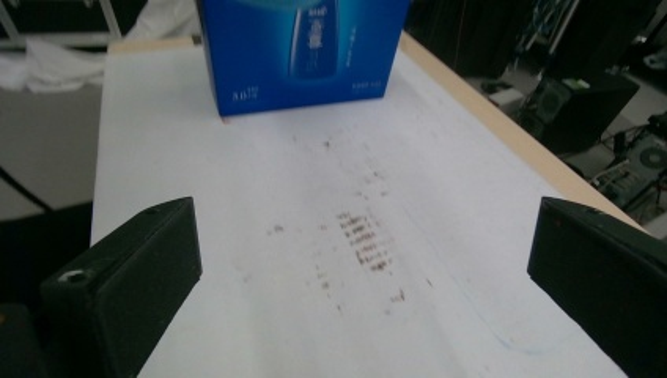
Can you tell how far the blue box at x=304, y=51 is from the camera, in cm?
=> ~42.5 centimetres
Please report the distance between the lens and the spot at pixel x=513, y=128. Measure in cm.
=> ~53.1 centimetres
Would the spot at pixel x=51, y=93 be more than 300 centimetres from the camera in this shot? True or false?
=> false
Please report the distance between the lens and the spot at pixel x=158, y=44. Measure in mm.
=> ~581 millimetres
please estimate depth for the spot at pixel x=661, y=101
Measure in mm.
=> ~2080 millimetres
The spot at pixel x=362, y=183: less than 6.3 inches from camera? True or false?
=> false
